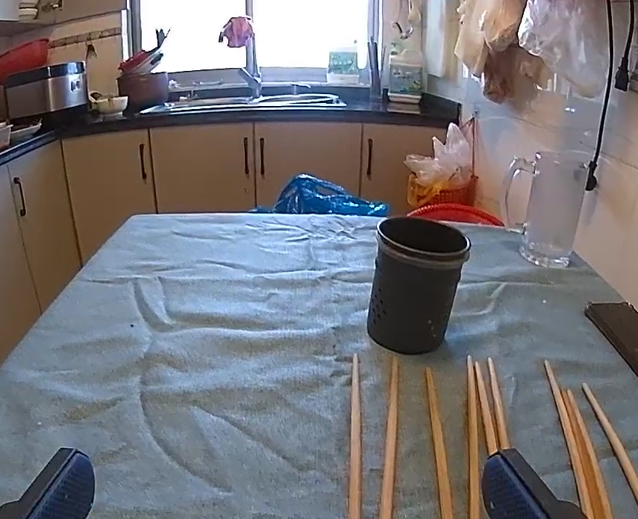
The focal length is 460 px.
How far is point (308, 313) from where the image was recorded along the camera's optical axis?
45.0 cm

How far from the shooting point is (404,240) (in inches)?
16.19

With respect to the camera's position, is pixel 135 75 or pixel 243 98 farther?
pixel 243 98

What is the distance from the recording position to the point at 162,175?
154.5 cm

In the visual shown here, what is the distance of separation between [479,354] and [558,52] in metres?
0.637

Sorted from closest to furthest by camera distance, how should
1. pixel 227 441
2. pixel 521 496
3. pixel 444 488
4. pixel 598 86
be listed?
1. pixel 521 496
2. pixel 444 488
3. pixel 227 441
4. pixel 598 86

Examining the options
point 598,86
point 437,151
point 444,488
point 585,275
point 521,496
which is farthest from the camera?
point 437,151

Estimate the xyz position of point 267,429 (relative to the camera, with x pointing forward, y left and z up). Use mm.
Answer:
(303, 35, -118)

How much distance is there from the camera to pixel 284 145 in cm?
153.4

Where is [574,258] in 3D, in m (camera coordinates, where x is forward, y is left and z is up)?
(0.628, -0.392, 0.012)

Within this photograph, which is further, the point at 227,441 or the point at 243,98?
the point at 243,98

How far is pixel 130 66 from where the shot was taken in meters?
1.666

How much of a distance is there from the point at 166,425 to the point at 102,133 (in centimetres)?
145.9

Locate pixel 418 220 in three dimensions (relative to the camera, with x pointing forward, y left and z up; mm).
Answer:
(416, -91, 37)

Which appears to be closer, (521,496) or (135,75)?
(521,496)

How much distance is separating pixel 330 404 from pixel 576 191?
0.460 meters

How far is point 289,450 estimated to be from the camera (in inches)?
11.30

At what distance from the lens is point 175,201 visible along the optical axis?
1.588m

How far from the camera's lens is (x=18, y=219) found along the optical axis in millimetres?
1200

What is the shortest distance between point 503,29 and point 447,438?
38.54 inches

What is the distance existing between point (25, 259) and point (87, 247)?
0.392 metres

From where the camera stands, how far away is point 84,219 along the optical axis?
1591mm

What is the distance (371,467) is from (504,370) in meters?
0.173
